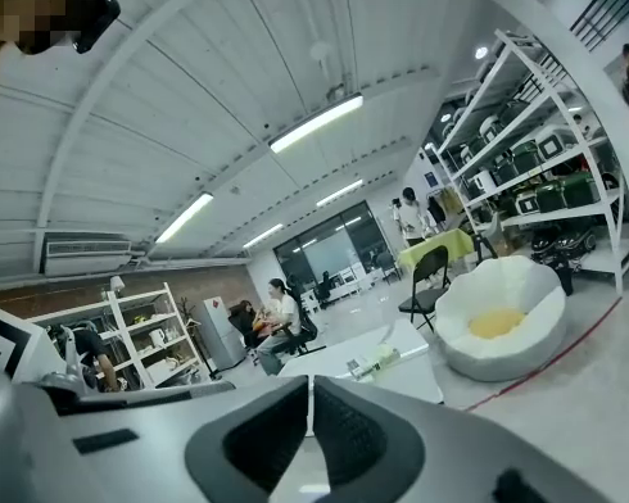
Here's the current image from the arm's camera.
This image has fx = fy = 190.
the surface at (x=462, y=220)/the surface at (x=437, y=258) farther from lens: surface at (x=462, y=220)
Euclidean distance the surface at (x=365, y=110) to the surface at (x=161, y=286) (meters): 5.00
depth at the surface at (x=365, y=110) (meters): 2.73
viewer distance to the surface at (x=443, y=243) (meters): 2.49
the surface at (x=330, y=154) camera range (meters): 3.59
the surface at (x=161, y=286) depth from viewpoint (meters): 3.43
